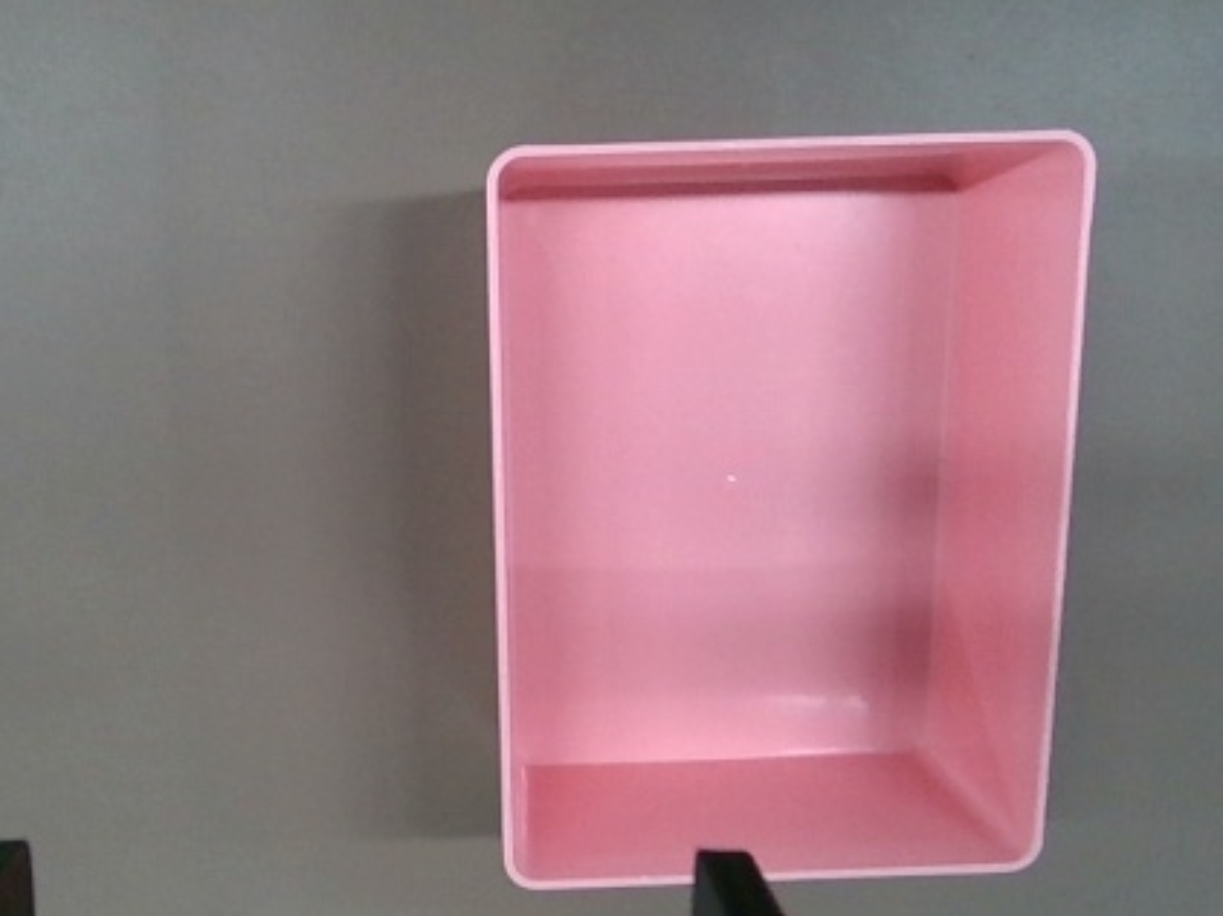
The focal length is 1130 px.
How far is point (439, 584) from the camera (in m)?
0.581
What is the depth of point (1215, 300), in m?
0.552
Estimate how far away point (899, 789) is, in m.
0.566
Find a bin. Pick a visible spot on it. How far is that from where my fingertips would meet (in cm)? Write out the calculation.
Where the fingertips would meet: pixel (374, 871), depth ≈ 16.4 cm
Bin: pixel (786, 502), depth ≈ 57.2 cm
Ahead = object depth − fingertip depth = 57.2 − 16.4 = 40.8 cm
Right of the fingertips ≈ 18.3 cm
Down from the fingertips ≈ -3.9 cm
Straight-line distance = √(ahead² + right² + down²) = √(40.8² + 18.3² + (-3.9)²) = 44.9 cm
